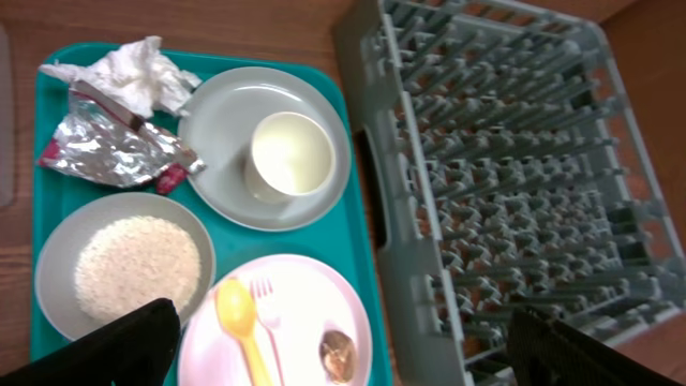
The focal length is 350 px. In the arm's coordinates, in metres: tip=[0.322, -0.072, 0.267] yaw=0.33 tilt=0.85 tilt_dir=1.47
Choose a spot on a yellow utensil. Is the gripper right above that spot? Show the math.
Yellow utensil: pixel (237, 312)
Going straight down, the gripper lands at: (218, 303)
Offset right in the image ≈ 0.019 m
Offset up in the image ≈ -0.009 m
Image right, in the arm's axes = (cos(yaw), sin(yaw)) = (cos(0.33), sin(0.33)) = (0.946, 0.324)
Image up, in the arm's axes = (-sin(yaw), cos(yaw)) = (-0.324, 0.946)
Move = offset right × image right + offset up × image up = 0.019 × (0.946, 0.324) + (-0.009) × (-0.324, 0.946) = (0.021, -0.002) m
Goal = tip + move = (0.322, -0.072) + (0.021, -0.002) = (0.343, -0.074) m
Distance to move = √(0.021² + (-0.002)²) = 0.021 m
Lined up (within 0.02 m)? 0.021 ≥ 0.02, so no
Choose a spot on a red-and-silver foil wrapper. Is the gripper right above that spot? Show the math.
Red-and-silver foil wrapper: pixel (118, 156)
Going straight down, the gripper lands at: (218, 303)
Offset right in the image ≈ -0.098 m
Offset up in the image ≈ 0.119 m
Image right, in the arm's axes = (cos(yaw), sin(yaw)) = (cos(0.33), sin(0.33)) = (0.946, 0.324)
Image up, in the arm's axes = (-sin(yaw), cos(yaw)) = (-0.324, 0.946)
Move = offset right × image right + offset up × image up = -0.098 × (0.946, 0.324) + 0.119 × (-0.324, 0.946) = (-0.131, 0.081) m
Goal = tip + move = (0.322, -0.072) + (-0.131, 0.081) = (0.191, 0.009) m
Distance to move = √((-0.131)² + 0.081²) = 0.154 m
Lined up (within 0.02 m)? 0.154 ≥ 0.02, so no
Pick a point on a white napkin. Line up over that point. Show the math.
White napkin: pixel (136, 76)
Going straight down, the gripper lands at: (218, 303)
Offset right in the image ≈ -0.096 m
Offset up in the image ≈ 0.197 m
Image right, in the arm's axes = (cos(yaw), sin(yaw)) = (cos(0.33), sin(0.33)) = (0.946, 0.324)
Image up, in the arm's axes = (-sin(yaw), cos(yaw)) = (-0.324, 0.946)
Move = offset right × image right + offset up × image up = -0.096 × (0.946, 0.324) + 0.197 × (-0.324, 0.946) = (-0.155, 0.155) m
Goal = tip + move = (0.322, -0.072) + (-0.155, 0.155) = (0.167, 0.083) m
Distance to move = √((-0.155)² + 0.155²) = 0.219 m
Lined up before moving (within 0.02 m)? 0.219 ≥ 0.02, so no
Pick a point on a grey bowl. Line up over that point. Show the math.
Grey bowl: pixel (122, 205)
Going straight down, the gripper lands at: (218, 303)
Offset right in the image ≈ -0.088 m
Offset up in the image ≈ 0.078 m
Image right, in the arm's axes = (cos(yaw), sin(yaw)) = (cos(0.33), sin(0.33)) = (0.946, 0.324)
Image up, in the arm's axes = (-sin(yaw), cos(yaw)) = (-0.324, 0.946)
Move = offset right × image right + offset up × image up = -0.088 × (0.946, 0.324) + 0.078 × (-0.324, 0.946) = (-0.109, 0.045) m
Goal = tip + move = (0.322, -0.072) + (-0.109, 0.045) = (0.213, -0.027) m
Distance to move = √((-0.109)² + 0.045²) = 0.118 m
Lined up before moving (within 0.02 m)? 0.118 ≥ 0.02, so no
